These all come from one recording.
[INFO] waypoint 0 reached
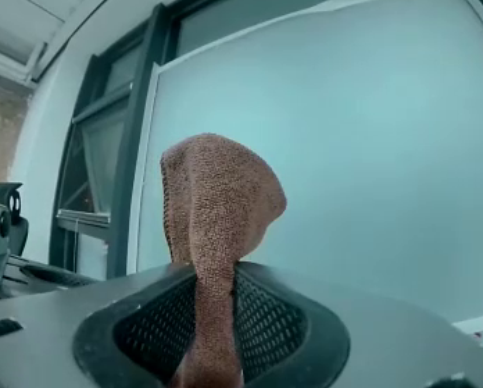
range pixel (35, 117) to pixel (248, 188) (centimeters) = 221.9
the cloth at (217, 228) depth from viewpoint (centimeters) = 10.0
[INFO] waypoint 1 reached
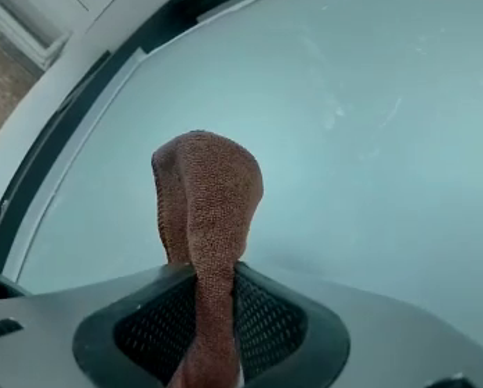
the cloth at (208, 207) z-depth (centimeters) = 10.0
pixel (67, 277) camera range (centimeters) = 30.2
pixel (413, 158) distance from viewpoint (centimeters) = 14.7
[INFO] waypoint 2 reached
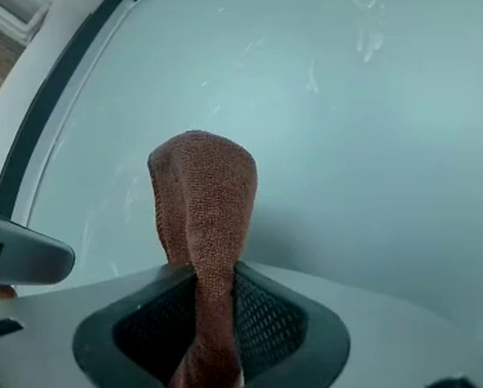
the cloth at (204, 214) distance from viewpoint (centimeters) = 9.9
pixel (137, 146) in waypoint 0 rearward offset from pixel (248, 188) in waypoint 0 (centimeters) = 84.8
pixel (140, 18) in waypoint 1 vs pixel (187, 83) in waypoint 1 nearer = pixel (187, 83) in waypoint 1
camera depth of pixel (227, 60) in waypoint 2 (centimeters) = 20.0
